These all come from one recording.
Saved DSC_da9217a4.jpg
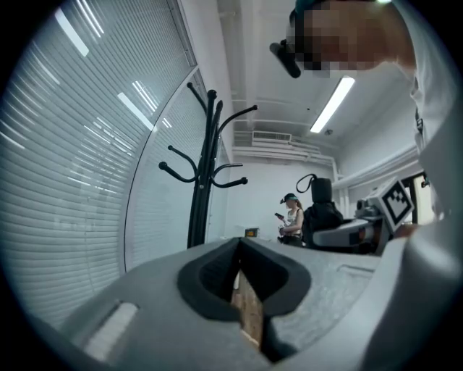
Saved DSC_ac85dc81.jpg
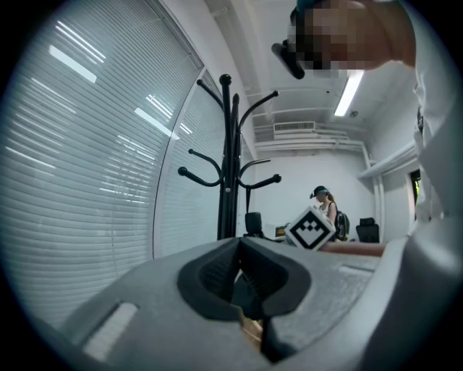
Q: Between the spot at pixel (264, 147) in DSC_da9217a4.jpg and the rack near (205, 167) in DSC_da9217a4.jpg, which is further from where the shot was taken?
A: I'd go with the spot at pixel (264, 147) in DSC_da9217a4.jpg.
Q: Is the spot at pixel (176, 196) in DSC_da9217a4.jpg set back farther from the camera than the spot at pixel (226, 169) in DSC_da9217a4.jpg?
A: No
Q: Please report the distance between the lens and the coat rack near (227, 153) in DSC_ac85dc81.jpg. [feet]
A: Depth: 0.9 feet.
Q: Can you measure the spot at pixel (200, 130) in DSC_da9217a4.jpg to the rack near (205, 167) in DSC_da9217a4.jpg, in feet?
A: Approximately 2.8 feet.
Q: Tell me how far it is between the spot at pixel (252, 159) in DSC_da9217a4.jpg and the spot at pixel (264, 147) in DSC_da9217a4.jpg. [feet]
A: Somewhere around 1.7 feet.
